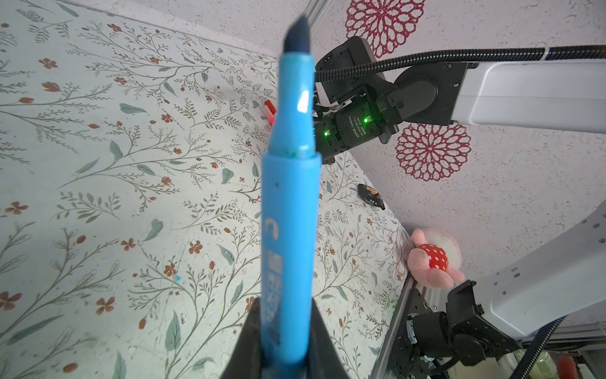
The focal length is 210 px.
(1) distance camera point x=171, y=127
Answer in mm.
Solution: 332 millimeters
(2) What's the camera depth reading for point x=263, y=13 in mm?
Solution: 603 millimeters
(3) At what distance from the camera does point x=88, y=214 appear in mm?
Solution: 220 millimeters
